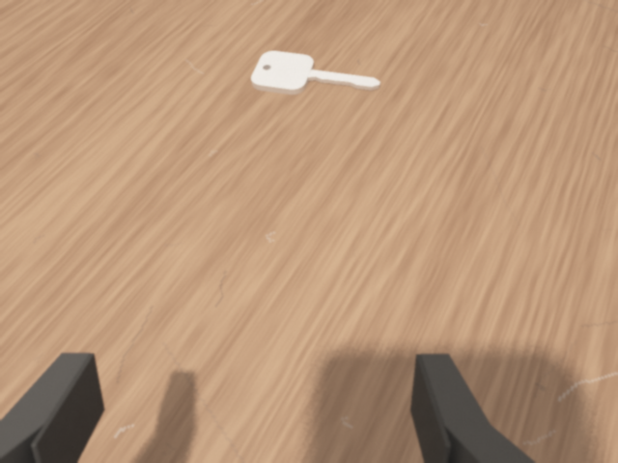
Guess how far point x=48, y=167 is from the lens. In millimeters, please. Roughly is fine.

201

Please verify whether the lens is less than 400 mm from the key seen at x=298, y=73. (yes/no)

yes

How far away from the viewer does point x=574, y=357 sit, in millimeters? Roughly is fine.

149

